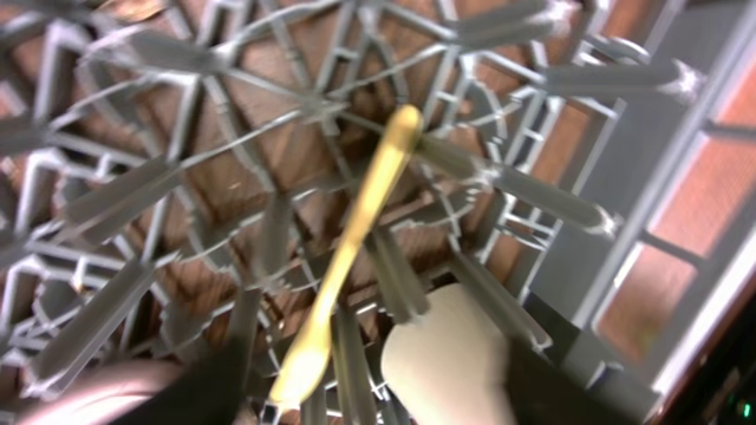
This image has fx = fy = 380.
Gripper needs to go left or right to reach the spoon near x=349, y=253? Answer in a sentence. For the spoon near x=349, y=253, it's left.
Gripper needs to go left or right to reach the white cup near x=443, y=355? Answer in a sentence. For the white cup near x=443, y=355, it's right.
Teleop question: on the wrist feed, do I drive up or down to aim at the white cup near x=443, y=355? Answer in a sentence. The answer is down.
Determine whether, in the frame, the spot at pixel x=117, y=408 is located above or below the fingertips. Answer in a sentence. The spot at pixel x=117, y=408 appears below the fingertips in the frame.
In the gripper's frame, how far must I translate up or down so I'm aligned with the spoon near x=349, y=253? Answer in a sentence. You'd move 2.4 cm down.
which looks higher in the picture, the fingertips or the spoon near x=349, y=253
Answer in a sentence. The spoon near x=349, y=253 is higher in the picture.
